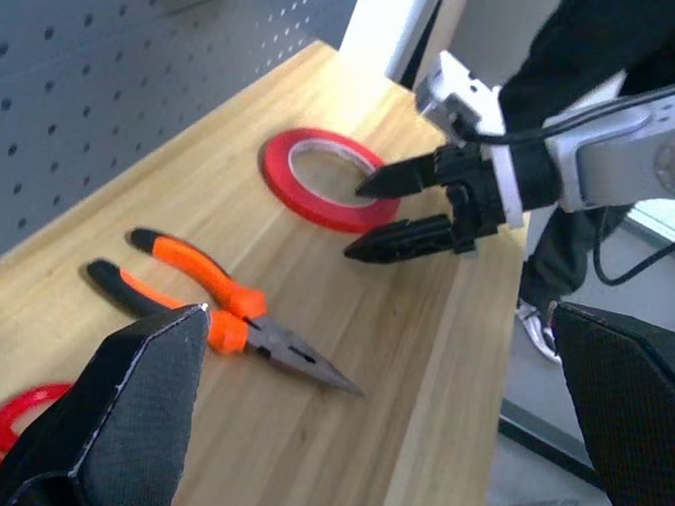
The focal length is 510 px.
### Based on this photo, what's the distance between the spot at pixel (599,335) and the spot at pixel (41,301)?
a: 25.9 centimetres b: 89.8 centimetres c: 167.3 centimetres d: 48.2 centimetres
a

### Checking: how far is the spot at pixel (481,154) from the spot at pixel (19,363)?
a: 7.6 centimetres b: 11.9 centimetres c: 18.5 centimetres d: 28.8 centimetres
d

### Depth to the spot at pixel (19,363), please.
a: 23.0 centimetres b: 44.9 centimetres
a

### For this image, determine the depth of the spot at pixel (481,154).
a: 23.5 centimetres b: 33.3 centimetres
b

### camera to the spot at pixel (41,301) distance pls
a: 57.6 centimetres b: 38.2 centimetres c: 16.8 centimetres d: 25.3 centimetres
d

